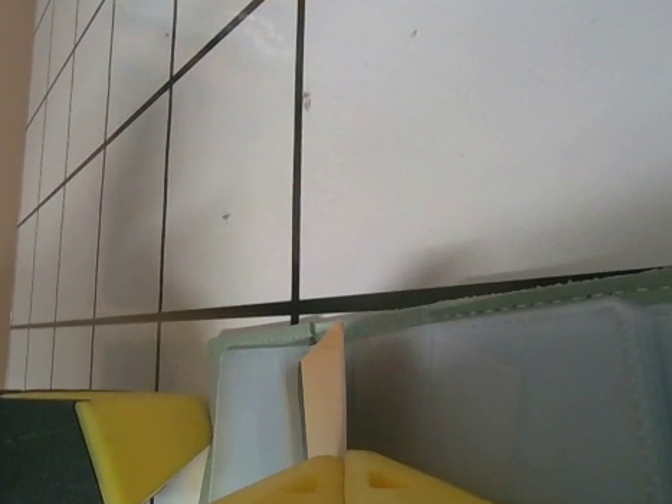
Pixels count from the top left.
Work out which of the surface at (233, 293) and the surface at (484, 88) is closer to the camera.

The surface at (484, 88).

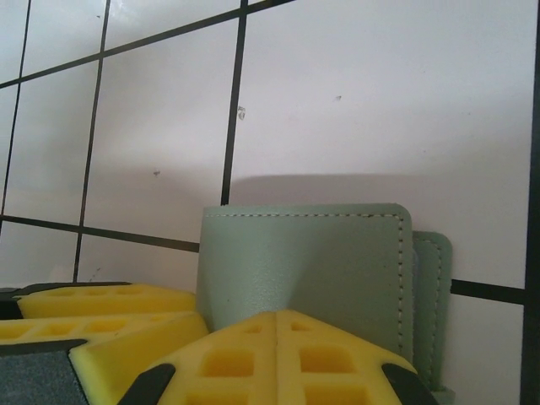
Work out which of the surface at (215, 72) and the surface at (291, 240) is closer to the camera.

The surface at (291, 240).

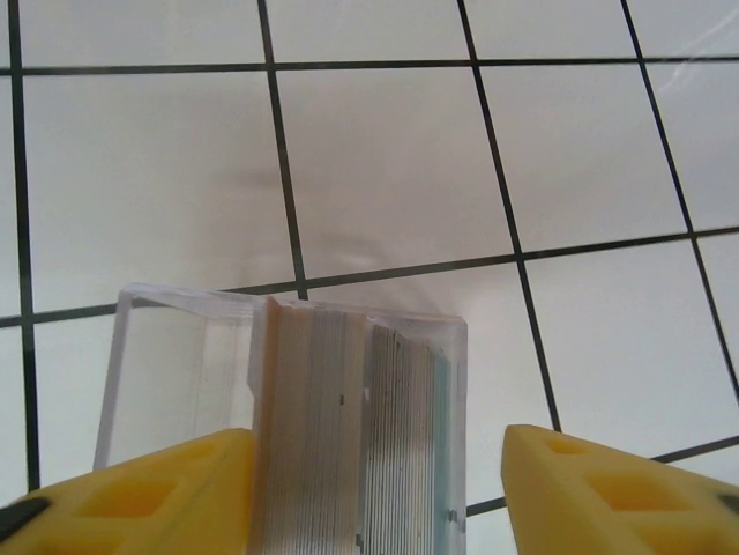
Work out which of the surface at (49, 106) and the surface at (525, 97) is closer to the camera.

The surface at (49, 106).

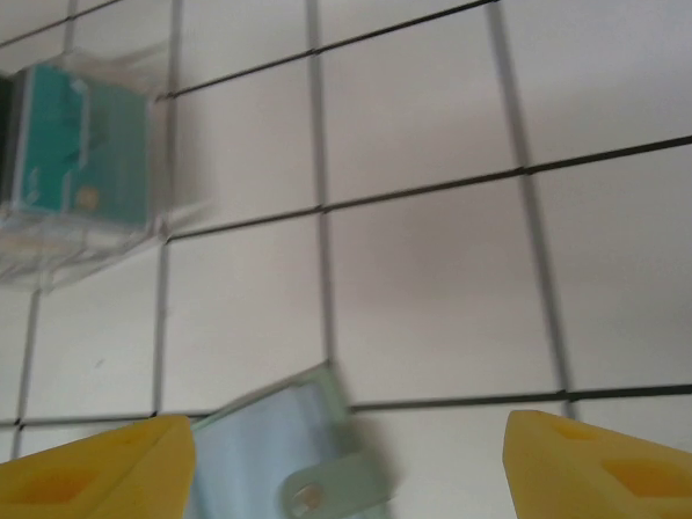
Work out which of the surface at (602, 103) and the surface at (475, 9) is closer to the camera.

The surface at (602, 103).

